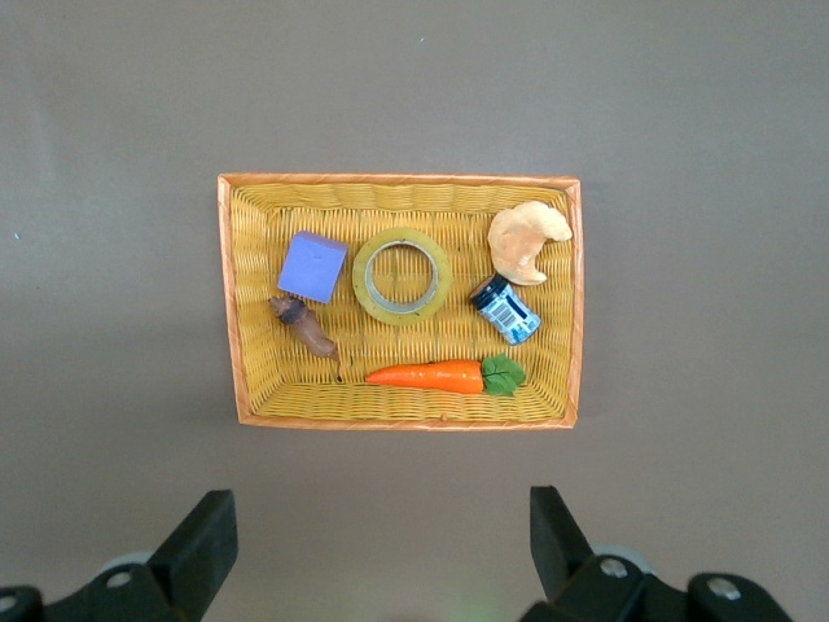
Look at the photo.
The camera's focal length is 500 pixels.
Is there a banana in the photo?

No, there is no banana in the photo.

In the real world, how long is the small jar at column 505, row 312? No need to be exact. Reply in plain English.

At its longest, the small jar at column 505, row 312 measures roughly 8 cm.

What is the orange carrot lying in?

A yellow wicker basket.

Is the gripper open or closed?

It is open.

how wide would u say the small jar at column 505, row 312 is
No need to be exact. Reply in plain English.

The span of the small jar at column 505, row 312 from edge to edge is 4 cm.

What distance is the small jar at column 505, row 312 from the camera at? No need to be exact. Reply in plain English.

Along the camera's viewing axis, the small jar at column 505, row 312 is 58 cm out.

